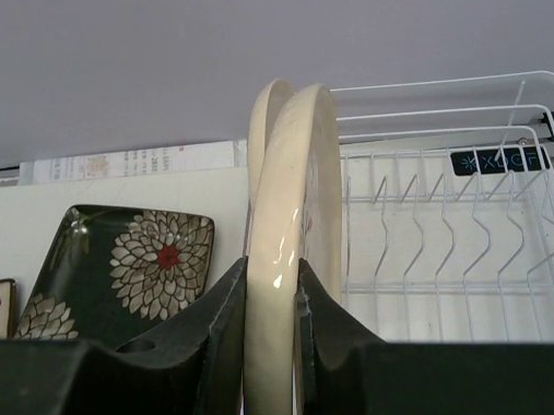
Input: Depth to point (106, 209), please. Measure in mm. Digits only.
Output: 516
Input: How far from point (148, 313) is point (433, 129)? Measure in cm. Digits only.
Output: 39.7
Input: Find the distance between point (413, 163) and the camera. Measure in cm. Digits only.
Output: 52.0
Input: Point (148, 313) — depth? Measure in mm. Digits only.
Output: 465
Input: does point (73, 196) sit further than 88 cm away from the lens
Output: no
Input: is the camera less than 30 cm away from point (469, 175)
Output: no
